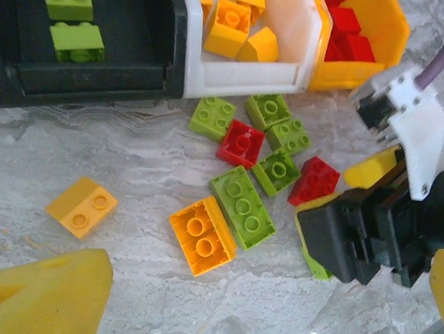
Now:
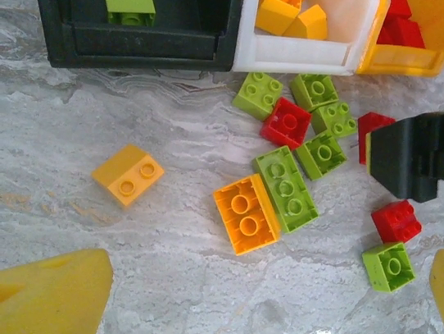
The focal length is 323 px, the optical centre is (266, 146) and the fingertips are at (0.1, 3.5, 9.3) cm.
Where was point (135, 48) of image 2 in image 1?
[84, 83]
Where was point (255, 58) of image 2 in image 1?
[205, 85]
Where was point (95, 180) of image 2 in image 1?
[49, 215]
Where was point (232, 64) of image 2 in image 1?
[182, 92]
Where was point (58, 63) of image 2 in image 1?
[7, 104]
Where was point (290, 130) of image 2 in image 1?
[244, 150]
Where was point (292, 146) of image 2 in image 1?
[247, 165]
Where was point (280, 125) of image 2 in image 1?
[234, 147]
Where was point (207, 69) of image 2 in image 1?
[159, 97]
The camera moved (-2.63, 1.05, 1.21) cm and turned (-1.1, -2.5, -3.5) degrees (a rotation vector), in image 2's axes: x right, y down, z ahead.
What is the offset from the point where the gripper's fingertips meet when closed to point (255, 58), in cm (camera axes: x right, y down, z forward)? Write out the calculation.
Match in image 1: (205, 85)
Lens distortion: small
Without the rotation = (205, 85) rotated by (1.1, 2.5, 3.5) degrees = (223, 76)
Disparity in x = 223 - 255 = -32 px
Pixels from centre = 223 - 266 = -43 px
Depth = (focal length * move right - pixels from centre * move ahead) / disparity = (323 * (-2.63) - (-43) * 1.21) / (-32) = (-849.49 - (-52.03)) / (-32) = -797.46 / (-32) = 24.9 cm
Right of the camera = (x - centre x) * depth / focal length = (255 - 266) * 24.9 / 323 = -0.8 cm
Down from the camera = (y - centre y) * depth / focal length = (58 - 146) * 24.9 / 323 = -6.8 cm
Offset = (right, down, depth) - fingertips = (-0.8, -6.8, 24.9) - (0.1, 3.5, 9.3) = (-0.9, -10.3, 15.6) cm
Between the fingers? no
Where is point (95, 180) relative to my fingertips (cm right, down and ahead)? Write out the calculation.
Match in image 1: (49, 215)
Lens distortion: small
Without the rotation = (49, 215) rotated by (1.1, 2.5, 3.5) degrees = (66, 194)
Disparity in x = 66 - 95 = -29 px
Pixels from centre = 66 - 266 = -200 px
Depth = (focal length * move right - pixels from centre * move ahead) / disparity = (323 * (-2.63) - (-200) * 1.21) / (-29) = (-849.49 - (-242)) / (-29) = -607.49 / (-29) = 20.9 cm
Right of the camera = (x - centre x) * depth / focal length = (95 - 266) * 20.9 / 323 = -11.1 cm
Down from the camera = (y - centre y) * depth / focal length = (180 - 146) * 20.9 / 323 = 2.2 cm
Offset = (right, down, depth) - fingertips = (-11.1, 2.2, 20.9) - (0.1, 3.5, 9.3) = (-11.2, -1.3, 11.6) cm
Between the fingers? no
